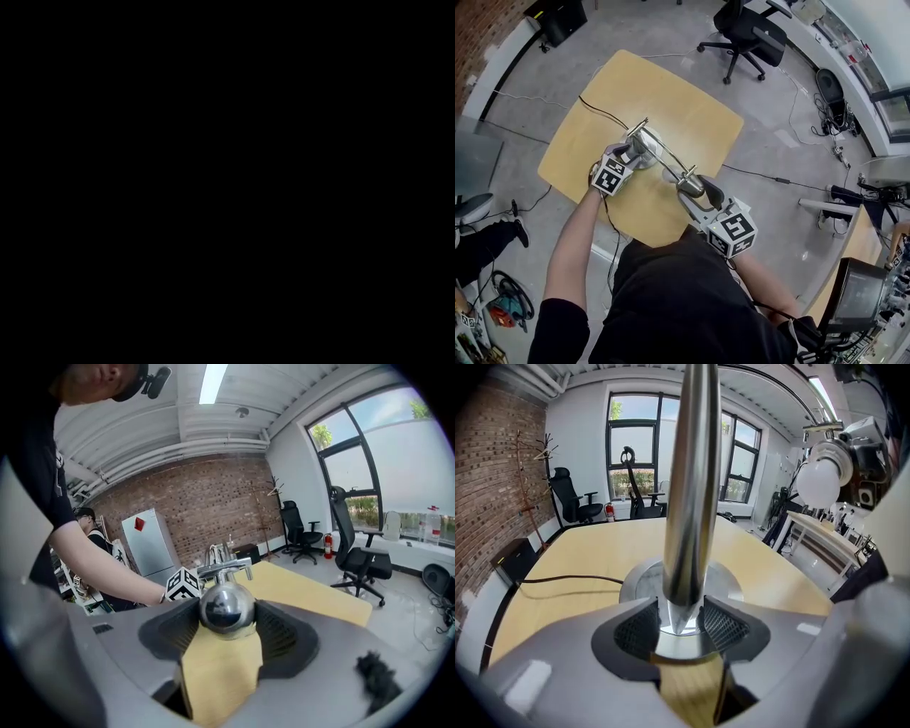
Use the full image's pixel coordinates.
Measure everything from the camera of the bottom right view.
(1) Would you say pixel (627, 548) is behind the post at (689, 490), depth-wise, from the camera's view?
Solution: yes
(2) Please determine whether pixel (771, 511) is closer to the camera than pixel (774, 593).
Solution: no
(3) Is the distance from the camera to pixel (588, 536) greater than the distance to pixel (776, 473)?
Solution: no
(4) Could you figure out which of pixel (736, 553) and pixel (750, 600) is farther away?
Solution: pixel (736, 553)
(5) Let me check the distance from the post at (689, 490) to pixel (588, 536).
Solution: 348 millimeters
